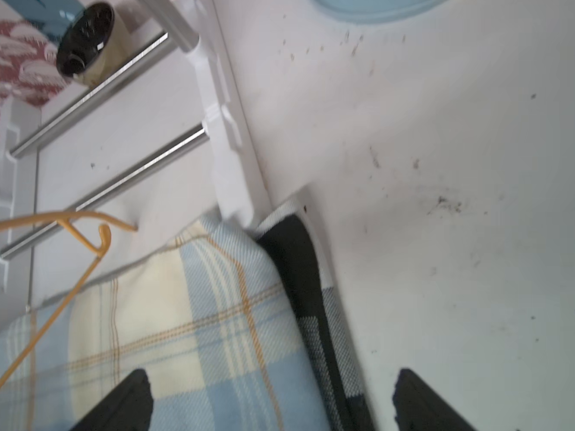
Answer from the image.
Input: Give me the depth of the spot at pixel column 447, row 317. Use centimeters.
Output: ~20.8 centimeters.
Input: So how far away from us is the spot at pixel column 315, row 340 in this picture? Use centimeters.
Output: ~22.6 centimeters.
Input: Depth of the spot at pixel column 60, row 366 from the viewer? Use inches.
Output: ~11.1 inches.
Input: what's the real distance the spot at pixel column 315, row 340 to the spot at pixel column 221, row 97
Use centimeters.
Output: ~22.8 centimeters.
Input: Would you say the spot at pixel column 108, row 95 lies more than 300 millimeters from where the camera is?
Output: Yes.
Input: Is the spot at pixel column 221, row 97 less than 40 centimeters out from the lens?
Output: Yes.
